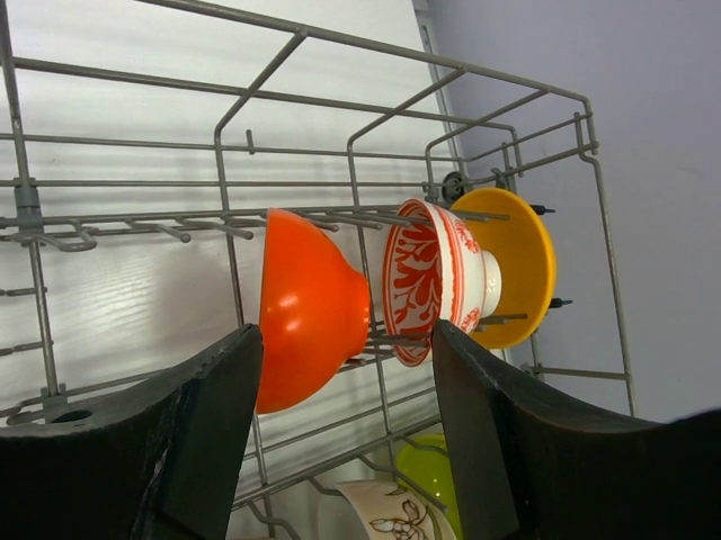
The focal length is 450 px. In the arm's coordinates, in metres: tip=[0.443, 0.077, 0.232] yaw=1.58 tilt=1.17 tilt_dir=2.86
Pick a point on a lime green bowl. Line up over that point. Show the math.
Lime green bowl: at (434, 466)
Where the gripper would land: (273, 340)
Offset right in the picture ≈ 0.171 m
Offset up in the picture ≈ -0.088 m
Picture right, in the arm's axes = (cos(yaw), sin(yaw)) = (cos(1.58), sin(1.58)) = (-0.009, 1.000)
Picture up, in the arm's axes = (-sin(yaw), cos(yaw)) = (-1.000, -0.009)
Move = offset right · picture right + offset up · picture up = 0.171 · (-0.009, 1.000) + (-0.088) · (-1.000, -0.009) = (0.086, 0.172) m
Target = tip + move = (0.443, 0.077) + (0.086, 0.172) = (0.529, 0.249) m
Length of the move = √(0.086² + 0.172²) = 0.192 m
Already lined up (within 0.02 m)? 0.192 ≥ 0.02, so no
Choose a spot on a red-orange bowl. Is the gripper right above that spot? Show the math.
Red-orange bowl: at (310, 321)
Where the gripper would land: (273, 340)
Offset right in the picture ≈ 0.018 m
Offset up in the picture ≈ 0.010 m
Picture right, in the arm's axes = (cos(yaw), sin(yaw)) = (cos(1.58), sin(1.58)) = (-0.009, 1.000)
Picture up, in the arm's axes = (-sin(yaw), cos(yaw)) = (-1.000, -0.009)
Move = offset right · picture right + offset up · picture up = 0.018 · (-0.009, 1.000) + 0.010 · (-1.000, -0.009) = (-0.010, 0.018) m
Target = tip + move = (0.443, 0.077) + (-0.010, 0.018) = (0.433, 0.095) m
Length of the move = √((-0.010)² + 0.018²) = 0.021 m
Lined up (within 0.02 m)? 0.021 ≥ 0.02, so no
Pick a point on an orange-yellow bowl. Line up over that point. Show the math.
Orange-yellow bowl: at (518, 264)
Where the gripper would land: (273, 340)
Offset right in the picture ≈ 0.191 m
Offset up in the picture ≈ 0.060 m
Picture right, in the arm's axes = (cos(yaw), sin(yaw)) = (cos(1.58), sin(1.58)) = (-0.009, 1.000)
Picture up, in the arm's axes = (-sin(yaw), cos(yaw)) = (-1.000, -0.009)
Move = offset right · picture right + offset up · picture up = 0.191 · (-0.009, 1.000) + 0.060 · (-1.000, -0.009) = (-0.062, 0.190) m
Target = tip + move = (0.443, 0.077) + (-0.062, 0.190) = (0.381, 0.267) m
Length of the move = √((-0.062)² + 0.190²) = 0.200 m
Already lined up (within 0.02 m)? 0.200 ≥ 0.02, so no
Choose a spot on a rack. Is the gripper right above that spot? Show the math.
Rack: at (299, 34)
Where the gripper would land: (273, 340)
Offset right in the picture ≈ -0.007 m (as if seen from straight overhead; perspective puts the point's pixel right of the landing spot)
Offset up in the picture ≈ 0.133 m
Picture right, in the arm's axes = (cos(yaw), sin(yaw)) = (cos(1.58), sin(1.58)) = (-0.009, 1.000)
Picture up, in the arm's axes = (-sin(yaw), cos(yaw)) = (-1.000, -0.009)
Move = offset right · picture right + offset up · picture up = -0.007 · (-0.009, 1.000) + 0.133 · (-1.000, -0.009) = (-0.133, -0.008) m
Target = tip + move = (0.443, 0.077) + (-0.133, -0.008) = (0.310, 0.069) m
Length of the move = √((-0.133)² + (-0.008)²) = 0.133 m
Lined up (within 0.02 m)? 0.133 ≥ 0.02, so no
